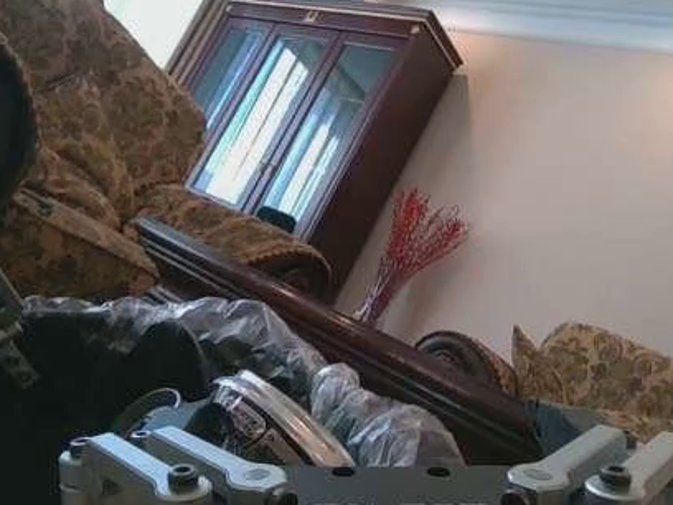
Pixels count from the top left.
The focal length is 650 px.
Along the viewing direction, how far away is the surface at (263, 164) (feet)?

10.5 ft

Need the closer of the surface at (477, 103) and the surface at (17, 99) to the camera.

the surface at (17, 99)

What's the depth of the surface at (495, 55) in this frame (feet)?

10.5 ft

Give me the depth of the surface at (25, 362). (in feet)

0.9 ft

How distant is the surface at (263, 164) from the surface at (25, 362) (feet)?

9.7 ft

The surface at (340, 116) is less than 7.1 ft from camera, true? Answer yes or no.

no

